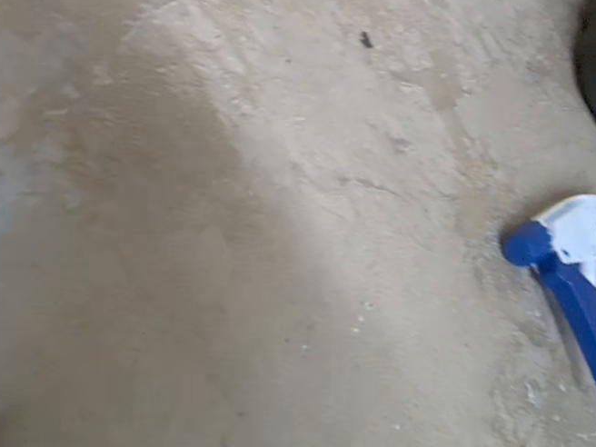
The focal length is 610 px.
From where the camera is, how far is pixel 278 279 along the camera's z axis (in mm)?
173

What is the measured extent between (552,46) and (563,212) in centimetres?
10.8

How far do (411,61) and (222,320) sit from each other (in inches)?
5.11

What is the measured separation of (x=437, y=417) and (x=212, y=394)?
8.4 centimetres

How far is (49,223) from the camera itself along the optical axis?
0.14 m

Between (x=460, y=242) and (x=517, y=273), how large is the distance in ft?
0.12

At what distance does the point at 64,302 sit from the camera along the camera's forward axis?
13.5 cm

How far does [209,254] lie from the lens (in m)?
0.16

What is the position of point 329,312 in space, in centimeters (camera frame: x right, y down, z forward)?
(0.9, 2.3, 18.2)

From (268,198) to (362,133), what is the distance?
5.0cm

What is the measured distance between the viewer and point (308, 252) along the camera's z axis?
0.598 feet

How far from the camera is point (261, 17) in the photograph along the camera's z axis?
0.624 feet

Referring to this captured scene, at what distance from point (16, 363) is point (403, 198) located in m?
0.13

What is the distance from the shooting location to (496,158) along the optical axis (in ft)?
0.85

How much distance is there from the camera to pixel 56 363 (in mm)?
131

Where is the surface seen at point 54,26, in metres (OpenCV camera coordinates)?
(-0.060, -0.046, 0.146)

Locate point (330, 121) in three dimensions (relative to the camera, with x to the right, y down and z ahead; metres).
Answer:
(0.011, -0.032, 0.200)

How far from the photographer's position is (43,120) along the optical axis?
13.9 centimetres
